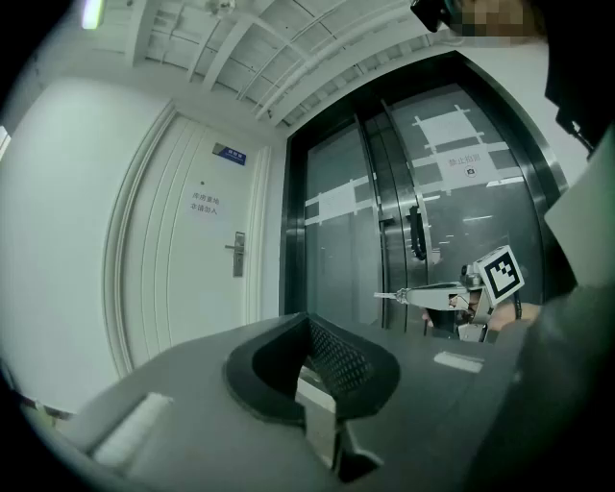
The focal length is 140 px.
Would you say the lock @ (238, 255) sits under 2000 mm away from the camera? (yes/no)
Yes.
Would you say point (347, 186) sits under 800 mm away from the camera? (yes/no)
No.
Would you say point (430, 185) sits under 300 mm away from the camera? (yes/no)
No.
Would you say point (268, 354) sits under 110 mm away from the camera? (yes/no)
Yes.
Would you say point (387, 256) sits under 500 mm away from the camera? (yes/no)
No.
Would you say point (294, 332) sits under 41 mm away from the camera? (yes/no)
No.
